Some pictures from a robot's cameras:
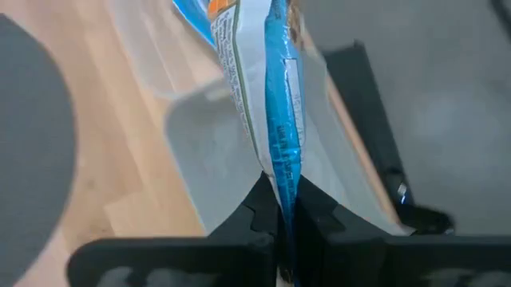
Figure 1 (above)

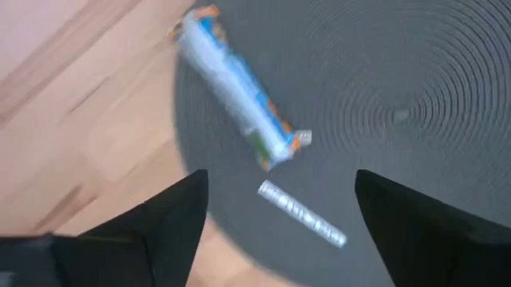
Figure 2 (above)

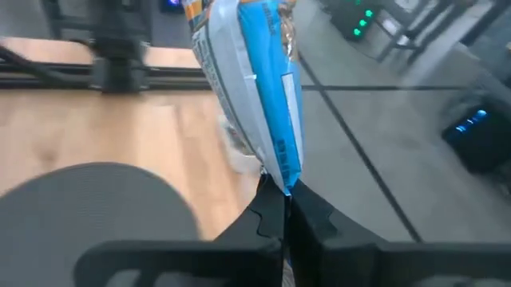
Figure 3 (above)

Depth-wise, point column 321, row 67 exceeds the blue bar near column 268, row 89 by 2.553 m.
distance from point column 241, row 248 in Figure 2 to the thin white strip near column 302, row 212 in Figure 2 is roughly 0.067 m
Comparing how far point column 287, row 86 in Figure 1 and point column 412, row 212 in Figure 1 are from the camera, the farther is point column 412, row 212 in Figure 1.
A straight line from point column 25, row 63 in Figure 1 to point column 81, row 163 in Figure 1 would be 0.131 m long.
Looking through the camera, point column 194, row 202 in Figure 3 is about 0.534 m away.
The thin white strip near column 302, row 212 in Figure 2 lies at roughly 0.237 m from the camera.
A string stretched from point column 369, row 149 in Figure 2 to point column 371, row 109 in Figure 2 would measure 0.036 m.
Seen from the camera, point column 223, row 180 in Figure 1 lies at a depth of 0.273 m.
